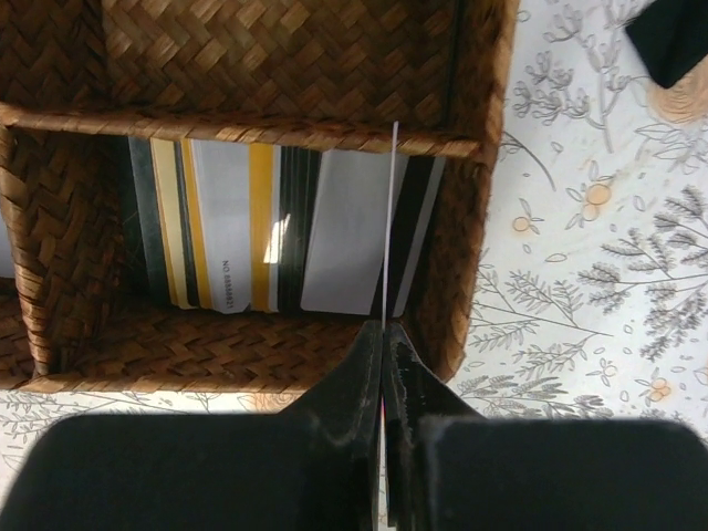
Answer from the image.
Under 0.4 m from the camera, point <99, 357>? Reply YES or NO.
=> YES
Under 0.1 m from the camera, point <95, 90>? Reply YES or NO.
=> NO
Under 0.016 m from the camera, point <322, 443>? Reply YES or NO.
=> NO
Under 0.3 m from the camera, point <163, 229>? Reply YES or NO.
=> YES
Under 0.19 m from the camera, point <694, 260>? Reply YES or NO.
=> NO
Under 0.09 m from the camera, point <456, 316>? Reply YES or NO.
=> NO
